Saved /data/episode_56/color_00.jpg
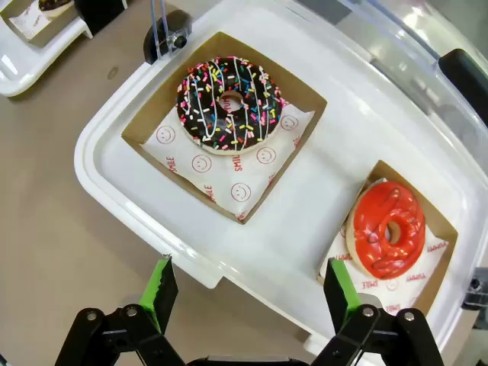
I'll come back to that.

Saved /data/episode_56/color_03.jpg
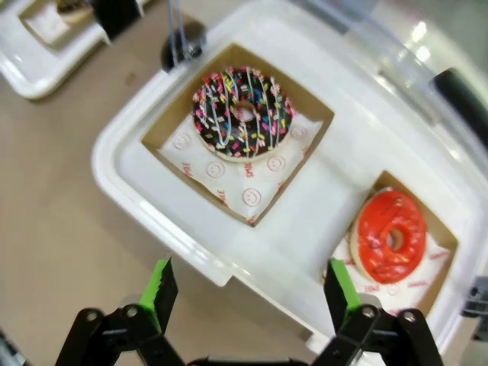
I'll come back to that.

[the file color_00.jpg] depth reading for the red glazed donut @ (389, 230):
24 cm.
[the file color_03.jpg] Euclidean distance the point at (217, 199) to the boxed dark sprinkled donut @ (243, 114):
8 cm.
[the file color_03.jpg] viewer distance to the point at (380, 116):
30 cm.
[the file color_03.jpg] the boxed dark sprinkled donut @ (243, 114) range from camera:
25 cm.
